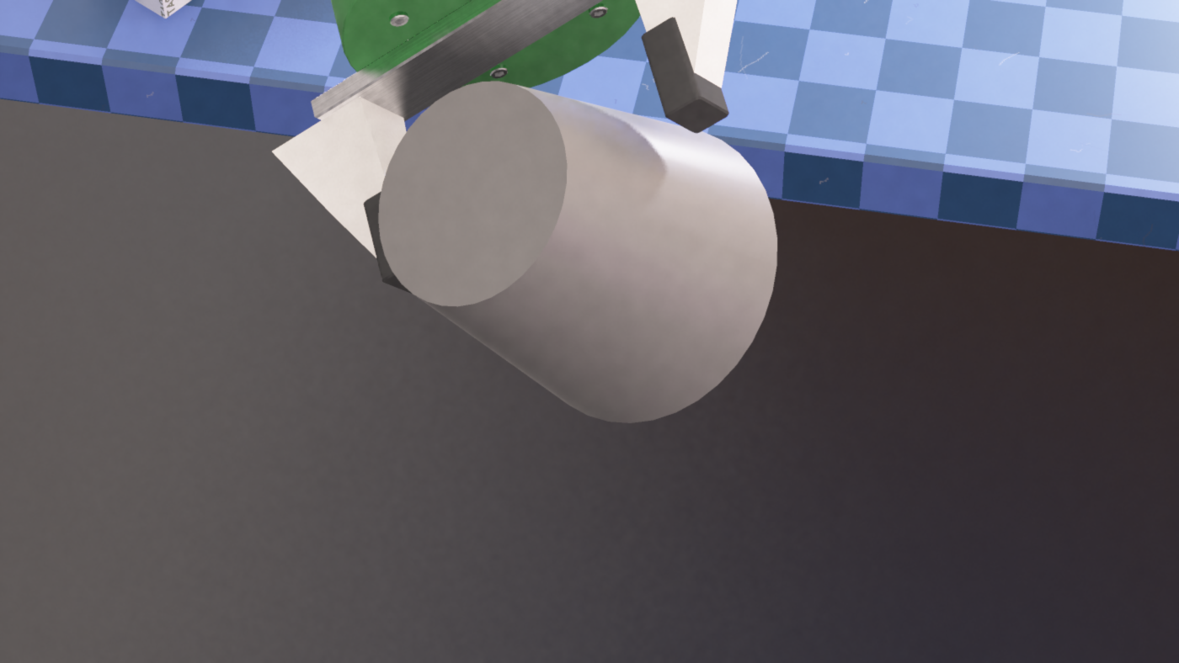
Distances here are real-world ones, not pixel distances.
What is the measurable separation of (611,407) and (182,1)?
0.45 m

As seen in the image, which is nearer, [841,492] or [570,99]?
[570,99]

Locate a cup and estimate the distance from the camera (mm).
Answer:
[583, 244], 649 mm

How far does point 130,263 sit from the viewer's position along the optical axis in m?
2.21

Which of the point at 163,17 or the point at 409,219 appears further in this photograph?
the point at 163,17

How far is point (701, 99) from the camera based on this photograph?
2.189ft

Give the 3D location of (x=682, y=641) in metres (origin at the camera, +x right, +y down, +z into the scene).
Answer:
(0.067, 0.222, 1.960)

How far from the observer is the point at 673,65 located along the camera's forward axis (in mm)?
672

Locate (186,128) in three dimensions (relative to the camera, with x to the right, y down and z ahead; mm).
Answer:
(-341, -172, 2320)

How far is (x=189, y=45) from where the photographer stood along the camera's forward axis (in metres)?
1.08

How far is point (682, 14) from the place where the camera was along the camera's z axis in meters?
0.68

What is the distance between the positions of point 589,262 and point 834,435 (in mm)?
1449

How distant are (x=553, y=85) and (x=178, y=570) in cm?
102.7

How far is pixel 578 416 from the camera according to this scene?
210.1cm

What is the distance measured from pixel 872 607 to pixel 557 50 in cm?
128.3

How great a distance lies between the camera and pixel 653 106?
1051 millimetres

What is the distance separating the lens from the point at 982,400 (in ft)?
6.91

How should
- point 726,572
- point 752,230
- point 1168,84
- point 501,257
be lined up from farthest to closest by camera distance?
point 726,572 → point 1168,84 → point 752,230 → point 501,257
